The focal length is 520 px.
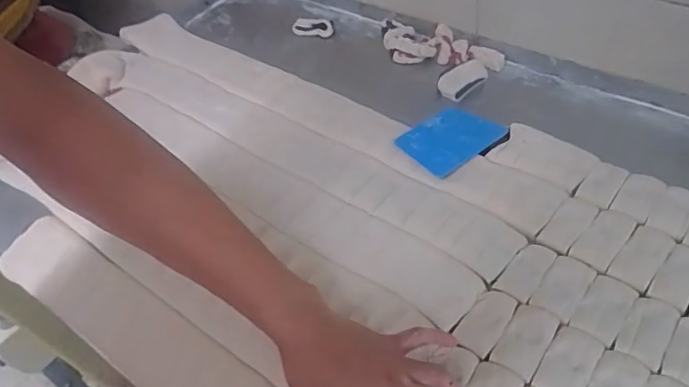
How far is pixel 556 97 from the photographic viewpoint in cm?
68.6

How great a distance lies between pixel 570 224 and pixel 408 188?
6.99 inches

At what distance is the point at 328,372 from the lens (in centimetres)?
37.2

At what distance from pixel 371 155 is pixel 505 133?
16.6cm

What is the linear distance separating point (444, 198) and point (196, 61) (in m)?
0.475

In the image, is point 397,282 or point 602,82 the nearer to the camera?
point 397,282

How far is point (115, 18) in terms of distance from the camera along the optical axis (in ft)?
4.604

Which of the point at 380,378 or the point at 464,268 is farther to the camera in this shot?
the point at 464,268

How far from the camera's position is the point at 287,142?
67.2 cm

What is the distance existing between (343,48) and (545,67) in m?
0.314

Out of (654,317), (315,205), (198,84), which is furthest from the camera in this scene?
(198,84)

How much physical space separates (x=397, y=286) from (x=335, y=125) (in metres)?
0.262

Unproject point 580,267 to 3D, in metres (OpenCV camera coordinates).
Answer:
(0.228, 0.072, 0.486)

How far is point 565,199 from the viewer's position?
54.2 centimetres

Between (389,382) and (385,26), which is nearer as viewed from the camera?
(389,382)

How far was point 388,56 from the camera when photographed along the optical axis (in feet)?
2.580

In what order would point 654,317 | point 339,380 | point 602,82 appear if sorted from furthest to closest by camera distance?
point 602,82 → point 654,317 → point 339,380

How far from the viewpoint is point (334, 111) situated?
70.7cm

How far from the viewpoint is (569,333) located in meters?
0.443

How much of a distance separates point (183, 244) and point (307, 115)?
361 mm

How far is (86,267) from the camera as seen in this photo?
59.2cm

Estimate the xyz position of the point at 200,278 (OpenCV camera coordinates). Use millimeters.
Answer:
(-105, 63, 391)

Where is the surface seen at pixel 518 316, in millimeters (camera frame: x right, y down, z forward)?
(160, 113, 466)
